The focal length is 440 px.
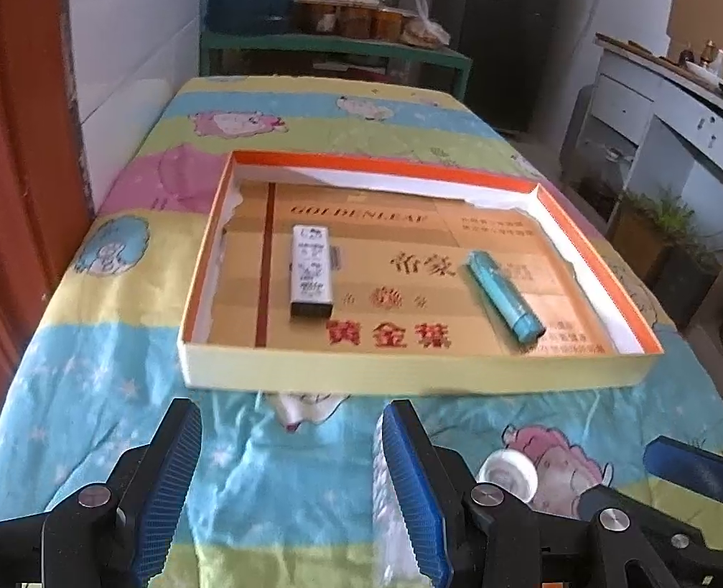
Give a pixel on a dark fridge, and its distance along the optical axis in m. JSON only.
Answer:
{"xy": [508, 3], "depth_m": 1.883}

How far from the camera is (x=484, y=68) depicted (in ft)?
6.919

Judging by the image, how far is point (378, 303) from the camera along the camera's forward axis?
0.922 ft

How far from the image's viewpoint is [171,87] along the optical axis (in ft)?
2.045

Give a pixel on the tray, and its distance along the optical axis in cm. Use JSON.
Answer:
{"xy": [418, 370], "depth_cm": 21.6}

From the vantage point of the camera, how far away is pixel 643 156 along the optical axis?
127.2 centimetres

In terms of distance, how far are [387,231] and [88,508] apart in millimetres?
305

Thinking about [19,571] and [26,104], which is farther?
[26,104]

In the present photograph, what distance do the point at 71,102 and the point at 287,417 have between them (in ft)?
0.873

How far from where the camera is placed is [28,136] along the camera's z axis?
20.3cm

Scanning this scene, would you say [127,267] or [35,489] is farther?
[127,267]

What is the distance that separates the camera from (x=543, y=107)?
2.324 metres

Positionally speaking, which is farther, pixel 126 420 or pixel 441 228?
pixel 441 228

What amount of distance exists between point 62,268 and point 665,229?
155.5cm

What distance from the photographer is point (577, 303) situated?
324mm

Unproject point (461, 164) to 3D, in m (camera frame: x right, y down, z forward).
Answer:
(0.121, -0.151, 0.500)

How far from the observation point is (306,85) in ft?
2.249

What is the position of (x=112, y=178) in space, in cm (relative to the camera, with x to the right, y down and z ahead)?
(-23.1, -11.0, 35.9)

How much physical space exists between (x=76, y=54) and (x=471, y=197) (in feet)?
1.199
